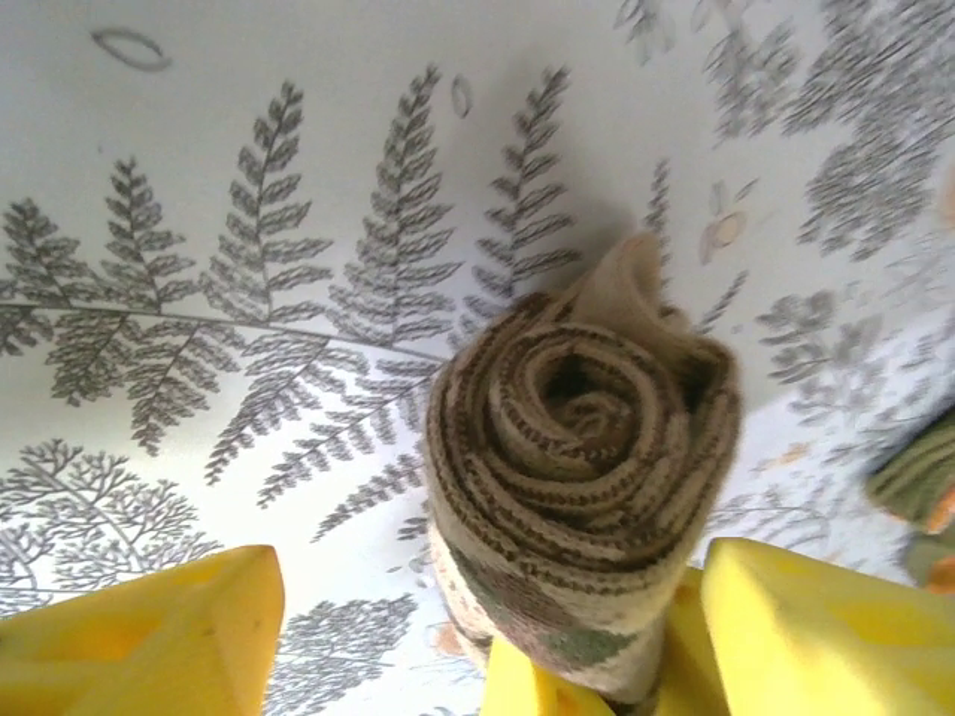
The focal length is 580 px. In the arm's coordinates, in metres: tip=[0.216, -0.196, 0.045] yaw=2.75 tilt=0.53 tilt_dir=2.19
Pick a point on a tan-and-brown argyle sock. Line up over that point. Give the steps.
Tan-and-brown argyle sock: at (579, 448)
Where the gripper would land: (415, 428)
Error right in the picture ~ 0.012 m
Error up in the picture ~ 0.027 m (measured in the arm's xy plane; from this camera angle, the point appears below the landing spot)
Picture right, in the arm's axes = (cos(yaw), sin(yaw)) = (cos(2.75), sin(2.75)) = (-0.924, 0.382)
Picture up, in the arm's axes = (-sin(yaw), cos(yaw)) = (-0.382, -0.924)
Move = error right * picture right + error up * picture up = 0.012 * (-0.924, 0.382) + 0.027 * (-0.382, -0.924) = (-0.021, -0.020) m
Goal = tip + move = (0.216, -0.196) + (-0.021, -0.020) = (0.195, -0.216) m
Distance to move = sqrt((-0.021)**2 + (-0.020)**2) = 0.029 m
Lined up already (within 0.02 m)? 0.029 >= 0.02, so no
